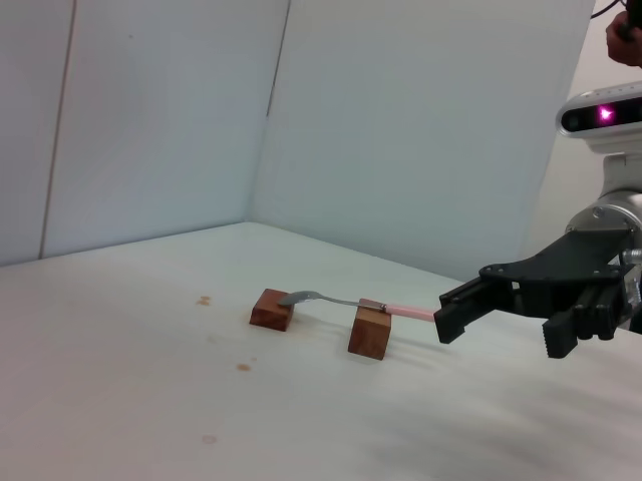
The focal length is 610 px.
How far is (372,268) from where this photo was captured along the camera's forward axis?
2.391ft

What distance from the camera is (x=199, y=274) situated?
1.900 ft

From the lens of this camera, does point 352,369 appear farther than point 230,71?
No

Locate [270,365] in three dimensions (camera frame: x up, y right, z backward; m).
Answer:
(-0.083, -0.030, -0.416)

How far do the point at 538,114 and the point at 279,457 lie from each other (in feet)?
1.80

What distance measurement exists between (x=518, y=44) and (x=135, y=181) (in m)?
0.45

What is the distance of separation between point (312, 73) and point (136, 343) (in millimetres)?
480

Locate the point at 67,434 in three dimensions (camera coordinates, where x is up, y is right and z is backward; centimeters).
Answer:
(-9.3, -12.0, -30.0)

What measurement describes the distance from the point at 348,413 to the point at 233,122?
452 mm

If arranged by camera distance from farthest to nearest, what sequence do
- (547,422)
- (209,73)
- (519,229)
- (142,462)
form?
(519,229) > (209,73) > (547,422) > (142,462)

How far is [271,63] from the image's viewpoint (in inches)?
30.15

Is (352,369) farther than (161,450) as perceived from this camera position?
Yes

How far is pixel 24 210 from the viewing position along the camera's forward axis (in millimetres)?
499

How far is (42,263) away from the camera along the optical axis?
1.717 ft

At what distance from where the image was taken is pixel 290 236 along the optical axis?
0.80m

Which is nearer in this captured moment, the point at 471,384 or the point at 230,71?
the point at 471,384

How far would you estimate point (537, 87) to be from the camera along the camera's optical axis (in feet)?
2.33

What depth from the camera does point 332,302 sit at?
22.53 inches

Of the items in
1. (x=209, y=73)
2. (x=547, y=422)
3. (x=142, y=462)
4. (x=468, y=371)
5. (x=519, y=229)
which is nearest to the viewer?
(x=142, y=462)

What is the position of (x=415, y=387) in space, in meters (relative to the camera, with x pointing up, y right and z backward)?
(-0.101, 0.071, -0.428)

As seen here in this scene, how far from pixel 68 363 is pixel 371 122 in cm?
50.9

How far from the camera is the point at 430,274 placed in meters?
0.76

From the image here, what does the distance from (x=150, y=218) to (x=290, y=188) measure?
0.22m
